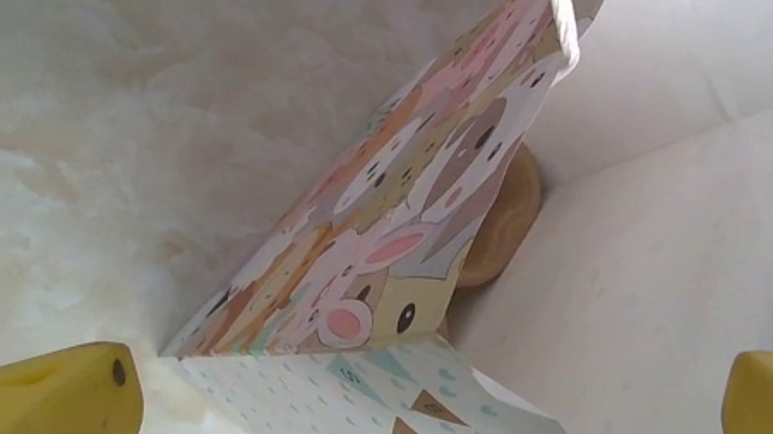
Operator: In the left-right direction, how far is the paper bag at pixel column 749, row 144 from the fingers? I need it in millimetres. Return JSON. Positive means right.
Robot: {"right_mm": 135}
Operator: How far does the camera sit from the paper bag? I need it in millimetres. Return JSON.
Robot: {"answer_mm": 285}
